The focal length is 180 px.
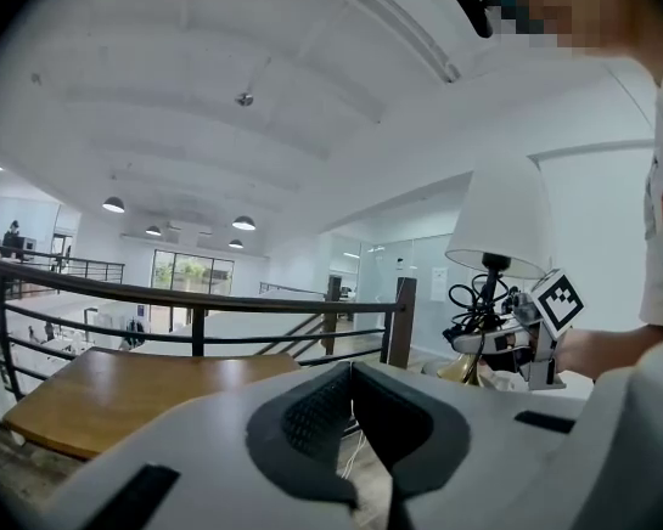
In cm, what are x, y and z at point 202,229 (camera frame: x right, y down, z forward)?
(-413.5, -117.3, 531.1)

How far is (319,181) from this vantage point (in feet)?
11.362

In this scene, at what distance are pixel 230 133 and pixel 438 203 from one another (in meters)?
3.989

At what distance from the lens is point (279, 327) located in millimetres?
2408

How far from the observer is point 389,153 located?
6.348ft

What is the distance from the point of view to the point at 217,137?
278.1cm

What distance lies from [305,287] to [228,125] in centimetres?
341.2

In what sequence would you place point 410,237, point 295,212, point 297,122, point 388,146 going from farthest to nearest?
1. point 295,212
2. point 410,237
3. point 297,122
4. point 388,146

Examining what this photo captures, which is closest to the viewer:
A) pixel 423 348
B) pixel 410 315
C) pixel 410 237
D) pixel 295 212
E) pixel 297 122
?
pixel 410 315

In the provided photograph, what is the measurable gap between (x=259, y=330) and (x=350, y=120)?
3.274m

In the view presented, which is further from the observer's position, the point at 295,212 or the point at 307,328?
the point at 295,212

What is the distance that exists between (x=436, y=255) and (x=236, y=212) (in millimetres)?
5548

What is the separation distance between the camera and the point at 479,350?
0.586ft

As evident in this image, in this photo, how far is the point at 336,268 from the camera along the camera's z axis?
433.0 centimetres

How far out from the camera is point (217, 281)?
228.39 inches

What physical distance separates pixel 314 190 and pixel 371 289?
2615 mm

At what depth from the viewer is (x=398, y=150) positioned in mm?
1827

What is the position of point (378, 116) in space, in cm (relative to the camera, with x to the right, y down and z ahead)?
(61.0, -209.1, 212.4)

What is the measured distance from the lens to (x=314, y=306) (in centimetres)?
111.9

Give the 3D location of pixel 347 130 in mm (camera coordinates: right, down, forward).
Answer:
(214, -2177, 2611)

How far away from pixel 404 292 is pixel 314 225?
222.9 centimetres

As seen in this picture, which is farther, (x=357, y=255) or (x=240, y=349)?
(x=357, y=255)

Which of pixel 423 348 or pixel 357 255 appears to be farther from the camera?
pixel 357 255
